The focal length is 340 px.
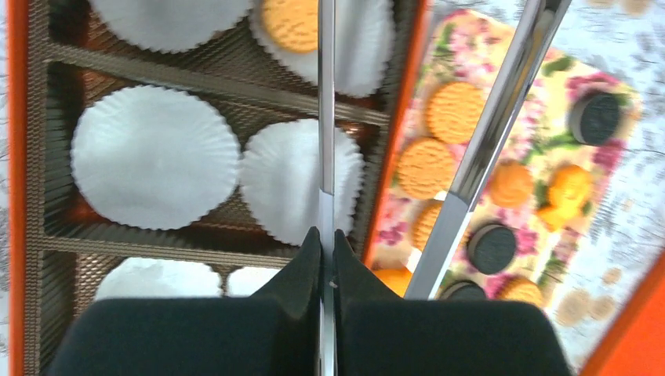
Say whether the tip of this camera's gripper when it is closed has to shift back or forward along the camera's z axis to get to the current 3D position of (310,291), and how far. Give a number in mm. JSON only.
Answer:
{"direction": "back", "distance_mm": 68}

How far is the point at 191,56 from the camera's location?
0.216 m

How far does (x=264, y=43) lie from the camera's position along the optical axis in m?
0.221

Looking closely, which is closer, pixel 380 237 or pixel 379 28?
pixel 379 28

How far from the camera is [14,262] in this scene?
0.181m

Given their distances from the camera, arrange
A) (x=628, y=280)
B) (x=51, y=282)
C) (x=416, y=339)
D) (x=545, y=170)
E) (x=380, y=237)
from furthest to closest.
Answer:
(x=628, y=280), (x=545, y=170), (x=380, y=237), (x=51, y=282), (x=416, y=339)

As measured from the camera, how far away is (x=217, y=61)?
0.720 feet

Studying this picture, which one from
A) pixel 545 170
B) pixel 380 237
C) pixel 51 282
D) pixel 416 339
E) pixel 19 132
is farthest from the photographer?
pixel 545 170

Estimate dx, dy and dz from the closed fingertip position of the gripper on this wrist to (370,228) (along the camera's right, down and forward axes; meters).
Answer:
(0.026, 0.006, 0.077)

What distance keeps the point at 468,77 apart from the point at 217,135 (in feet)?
0.647

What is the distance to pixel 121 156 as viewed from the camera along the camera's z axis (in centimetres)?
22.4

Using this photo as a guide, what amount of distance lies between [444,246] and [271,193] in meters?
0.146

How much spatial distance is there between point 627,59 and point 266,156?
331 mm

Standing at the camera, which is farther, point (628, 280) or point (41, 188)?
point (628, 280)

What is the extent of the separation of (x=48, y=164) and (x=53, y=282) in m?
0.076

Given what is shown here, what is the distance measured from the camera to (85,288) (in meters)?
0.236

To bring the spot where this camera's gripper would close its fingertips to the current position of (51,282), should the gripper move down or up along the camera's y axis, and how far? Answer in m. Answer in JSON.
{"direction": "down", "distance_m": 0.037}

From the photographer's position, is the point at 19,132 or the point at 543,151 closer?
the point at 19,132

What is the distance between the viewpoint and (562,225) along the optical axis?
0.325m

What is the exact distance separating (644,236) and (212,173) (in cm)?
44.1

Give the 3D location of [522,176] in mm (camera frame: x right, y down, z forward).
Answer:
(160, -13, 285)

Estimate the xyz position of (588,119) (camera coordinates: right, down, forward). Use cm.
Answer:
(22.1, -6.3, 28.9)

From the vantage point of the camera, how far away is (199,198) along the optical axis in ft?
0.769

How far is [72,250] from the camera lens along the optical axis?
7.92 inches

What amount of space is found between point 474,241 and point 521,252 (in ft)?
0.218

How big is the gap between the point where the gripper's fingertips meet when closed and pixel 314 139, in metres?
0.107

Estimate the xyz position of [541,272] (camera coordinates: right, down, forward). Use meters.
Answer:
(0.207, 0.081, 0.333)
